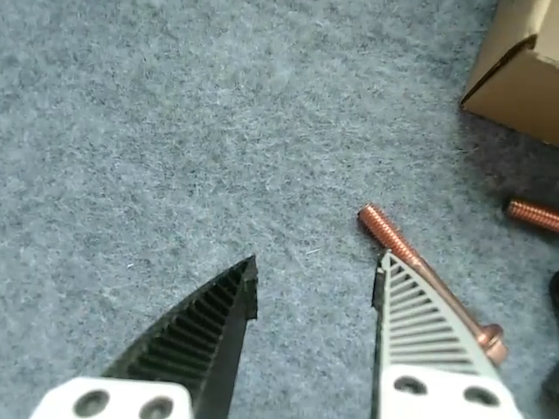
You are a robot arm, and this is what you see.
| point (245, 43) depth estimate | 0.180 metres |
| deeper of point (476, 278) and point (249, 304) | Point (476, 278) |
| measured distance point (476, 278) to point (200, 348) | 0.120 metres |
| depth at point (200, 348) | 0.092 metres |
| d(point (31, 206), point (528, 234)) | 0.210 metres |
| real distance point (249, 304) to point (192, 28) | 0.132 metres |
